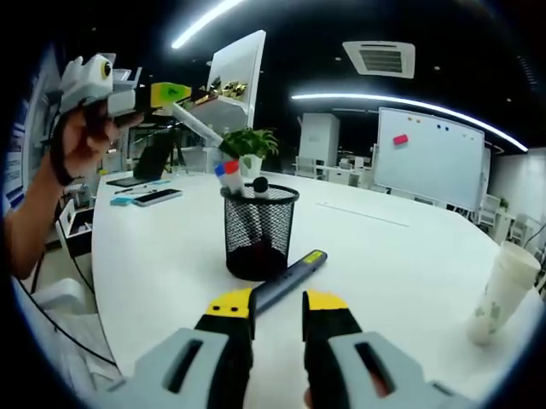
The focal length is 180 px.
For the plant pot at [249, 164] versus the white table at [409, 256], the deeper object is the plant pot.
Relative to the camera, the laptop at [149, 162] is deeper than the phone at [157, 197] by 349 mm.
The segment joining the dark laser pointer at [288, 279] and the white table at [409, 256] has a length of 239 mm.
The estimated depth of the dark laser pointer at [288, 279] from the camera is 179 mm.
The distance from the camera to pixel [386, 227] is 392 mm.
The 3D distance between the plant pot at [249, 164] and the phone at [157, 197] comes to 608 mm.
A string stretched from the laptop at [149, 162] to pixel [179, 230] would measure 783 mm.
